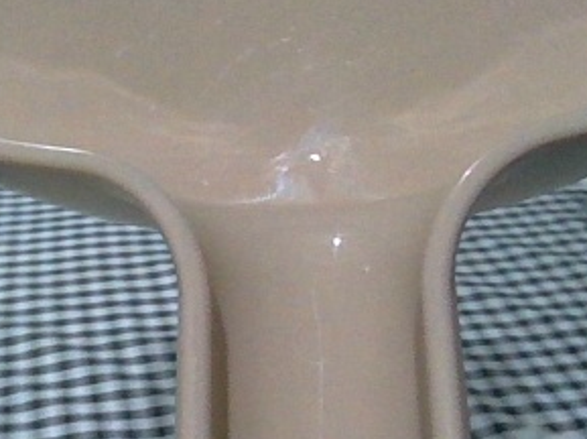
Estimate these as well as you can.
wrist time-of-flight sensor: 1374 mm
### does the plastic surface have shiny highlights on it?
yes, a few bright glints

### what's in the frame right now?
A close-up of a glossy beige-pink plastic piece, likely a dustpan, with a wide pan narrowing into a raised-edge channel, over a checked cloth.

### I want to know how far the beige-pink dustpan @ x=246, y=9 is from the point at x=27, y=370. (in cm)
46.3

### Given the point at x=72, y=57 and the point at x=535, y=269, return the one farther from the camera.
point at x=535, y=269

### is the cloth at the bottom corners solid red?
no, it's dark and white checks

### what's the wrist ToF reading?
1374 mm

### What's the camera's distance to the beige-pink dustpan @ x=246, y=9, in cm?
16.7

